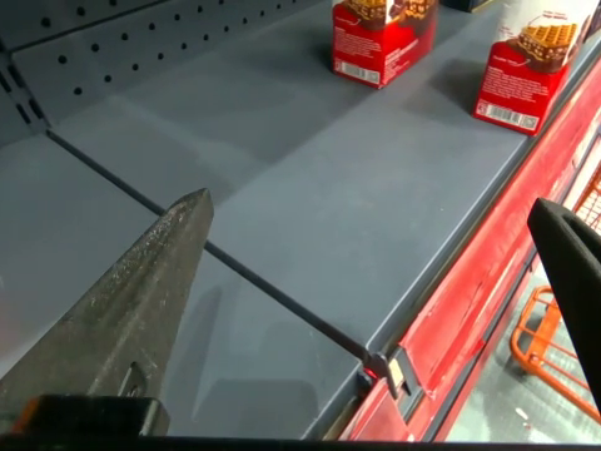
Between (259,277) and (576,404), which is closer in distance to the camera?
(259,277)

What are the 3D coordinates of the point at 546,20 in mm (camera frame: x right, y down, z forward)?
(152, -127, 240)

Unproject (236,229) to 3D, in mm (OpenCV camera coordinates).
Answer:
(-36, 3, 238)

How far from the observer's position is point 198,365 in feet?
0.61

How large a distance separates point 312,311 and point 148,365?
0.12m

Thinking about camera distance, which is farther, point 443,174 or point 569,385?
point 569,385

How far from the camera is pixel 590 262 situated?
9.0 cm

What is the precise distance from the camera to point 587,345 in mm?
89

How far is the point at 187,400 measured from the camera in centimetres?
17.6

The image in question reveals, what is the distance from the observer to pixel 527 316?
1030 millimetres

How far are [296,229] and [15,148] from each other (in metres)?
0.21

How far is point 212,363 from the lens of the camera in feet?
0.61

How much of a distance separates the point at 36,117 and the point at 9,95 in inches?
0.78

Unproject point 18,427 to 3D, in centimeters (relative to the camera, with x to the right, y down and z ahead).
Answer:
(-4.3, 3.1, 6.5)

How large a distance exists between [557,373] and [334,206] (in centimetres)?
106.4

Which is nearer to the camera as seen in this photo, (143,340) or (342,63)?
(143,340)

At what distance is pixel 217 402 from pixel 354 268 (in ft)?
0.31

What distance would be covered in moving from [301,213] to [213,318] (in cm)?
8.2

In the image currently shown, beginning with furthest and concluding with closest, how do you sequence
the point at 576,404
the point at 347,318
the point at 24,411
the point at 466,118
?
the point at 576,404 > the point at 466,118 > the point at 347,318 > the point at 24,411

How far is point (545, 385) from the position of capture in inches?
38.45

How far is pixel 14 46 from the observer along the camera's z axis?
0.29 metres

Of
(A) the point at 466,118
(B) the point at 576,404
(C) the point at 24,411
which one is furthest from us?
(B) the point at 576,404

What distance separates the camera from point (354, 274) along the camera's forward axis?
0.22 metres
